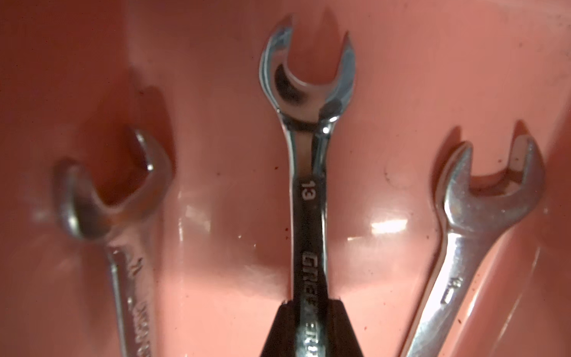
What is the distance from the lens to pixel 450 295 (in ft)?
0.310

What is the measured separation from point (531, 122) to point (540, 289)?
0.051 meters

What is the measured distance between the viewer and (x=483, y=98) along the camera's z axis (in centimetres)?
7.2

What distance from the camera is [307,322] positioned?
85 millimetres

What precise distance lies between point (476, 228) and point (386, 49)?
0.209ft

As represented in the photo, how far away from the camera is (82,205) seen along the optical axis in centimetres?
7.1

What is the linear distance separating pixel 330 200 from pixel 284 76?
41 millimetres

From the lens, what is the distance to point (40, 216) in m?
0.067

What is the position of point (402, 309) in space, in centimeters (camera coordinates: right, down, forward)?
(4.8, 5.0, 10.4)

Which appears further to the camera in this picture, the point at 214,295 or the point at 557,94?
the point at 214,295

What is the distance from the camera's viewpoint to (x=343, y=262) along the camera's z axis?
9.7 centimetres

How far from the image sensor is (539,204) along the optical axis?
0.079 m

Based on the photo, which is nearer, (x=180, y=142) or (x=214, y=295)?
(x=180, y=142)

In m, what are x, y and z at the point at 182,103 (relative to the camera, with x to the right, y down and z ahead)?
(-0.031, -0.022, 0.082)

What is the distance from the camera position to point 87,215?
7.2 centimetres

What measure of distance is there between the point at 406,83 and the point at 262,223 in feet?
0.210

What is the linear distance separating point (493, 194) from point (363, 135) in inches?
1.85

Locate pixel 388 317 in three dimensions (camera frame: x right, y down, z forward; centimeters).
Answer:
(4.3, 5.3, 10.5)

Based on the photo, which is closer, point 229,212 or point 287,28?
point 287,28

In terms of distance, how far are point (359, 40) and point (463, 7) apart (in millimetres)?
29

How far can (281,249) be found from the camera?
0.321 feet
